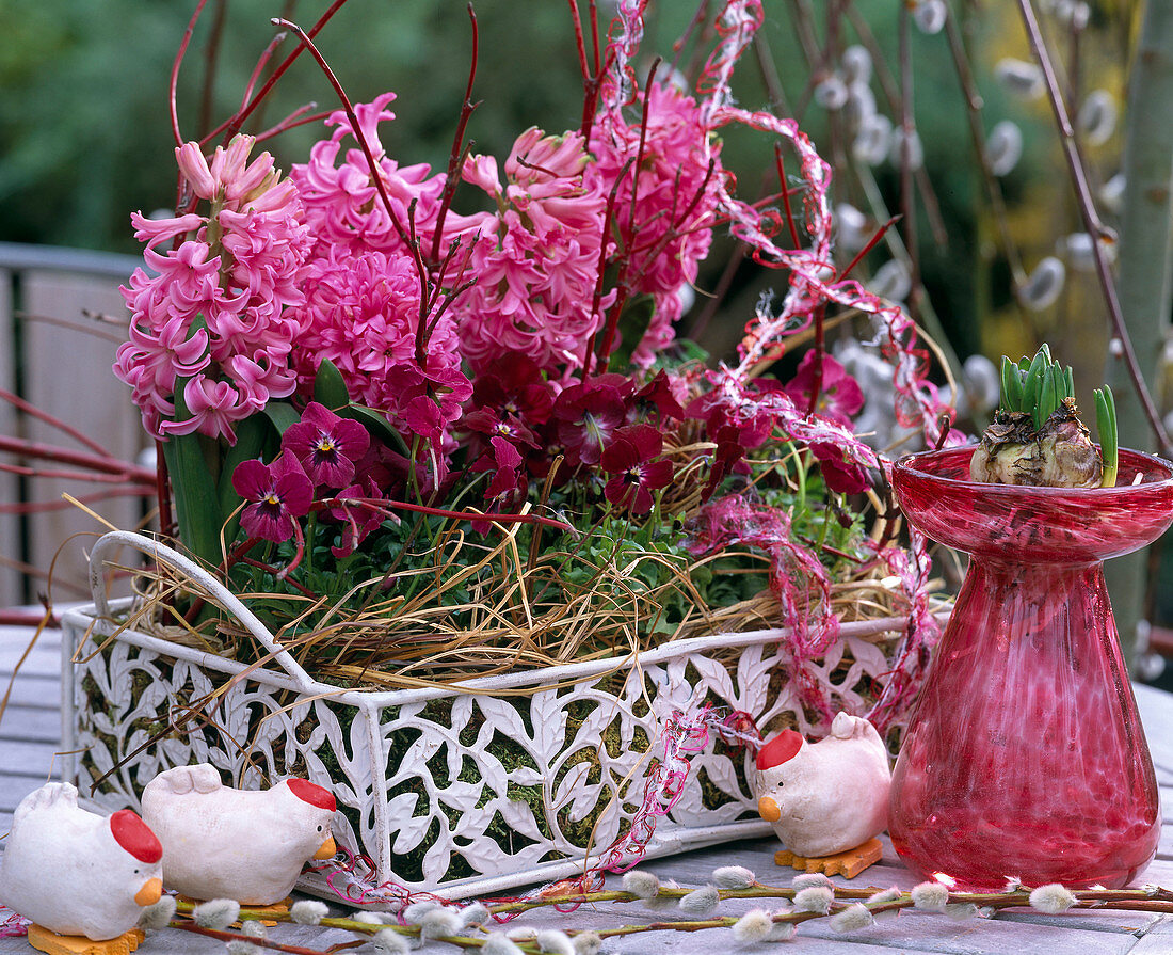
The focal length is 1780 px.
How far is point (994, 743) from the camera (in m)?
0.80
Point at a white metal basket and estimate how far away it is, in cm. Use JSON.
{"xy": [432, 743], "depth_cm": 79.8}
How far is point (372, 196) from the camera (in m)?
0.92
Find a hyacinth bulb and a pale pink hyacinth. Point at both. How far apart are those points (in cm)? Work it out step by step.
Hyacinth bulb: at (1045, 431), depth ≈ 78.7 cm
Pale pink hyacinth: at (218, 297), depth ≈ 81.2 cm
Offset across the image ≈ 37.7 cm
Depth offset = 81.2 - 78.7 = 2.5 cm
Distance = sqrt(offset across the image^2 + depth offset^2) = sqrt(37.7^2 + 2.5^2) = 37.8 cm
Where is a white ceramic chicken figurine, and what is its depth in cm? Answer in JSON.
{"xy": [236, 833], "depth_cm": 77.4}
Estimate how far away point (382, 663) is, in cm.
81.6
